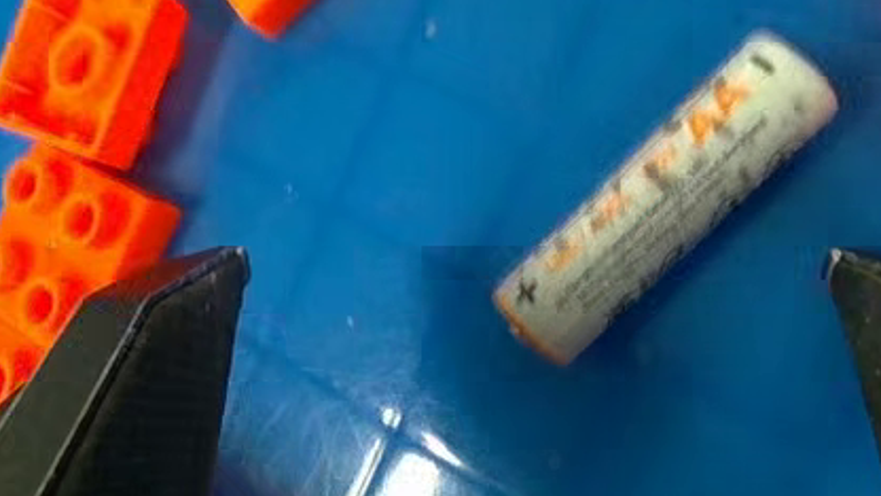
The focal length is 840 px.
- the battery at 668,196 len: 0.051 metres
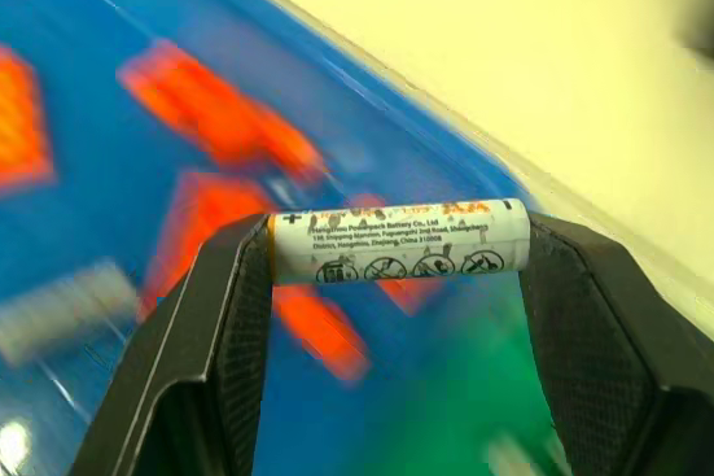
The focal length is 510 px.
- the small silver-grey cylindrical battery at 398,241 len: 0.046 metres
